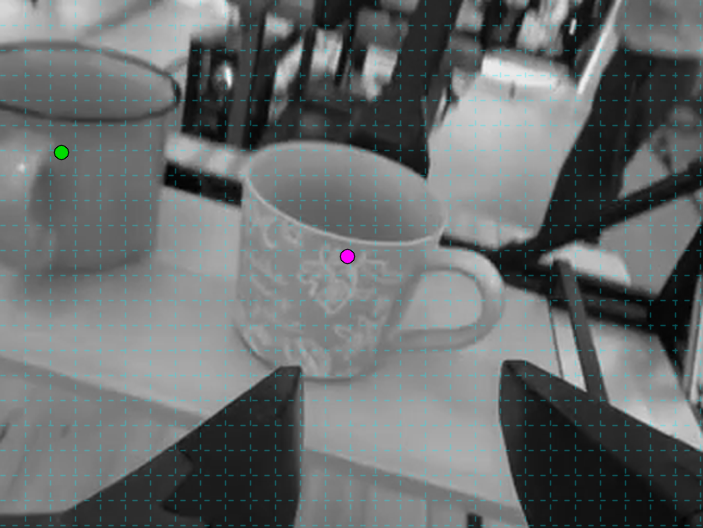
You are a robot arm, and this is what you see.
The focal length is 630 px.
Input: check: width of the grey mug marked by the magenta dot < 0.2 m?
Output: Yes
